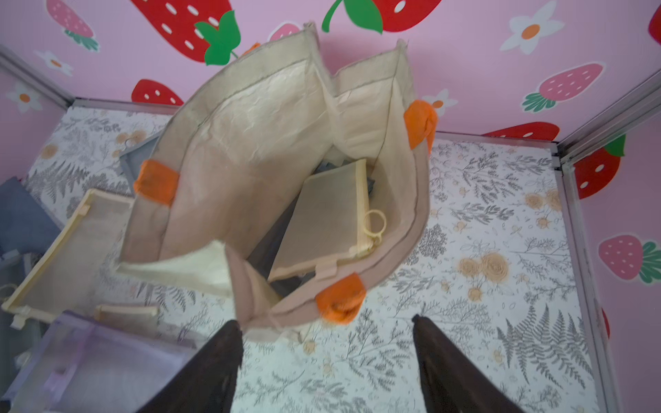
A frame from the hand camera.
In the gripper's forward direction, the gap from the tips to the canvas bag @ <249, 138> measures 282 millimeters.
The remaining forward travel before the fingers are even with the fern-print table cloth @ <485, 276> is 230 millimeters.
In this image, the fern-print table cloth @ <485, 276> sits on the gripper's right.
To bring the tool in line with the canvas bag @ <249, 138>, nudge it left.
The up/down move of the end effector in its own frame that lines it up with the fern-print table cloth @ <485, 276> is 184 millimeters down.
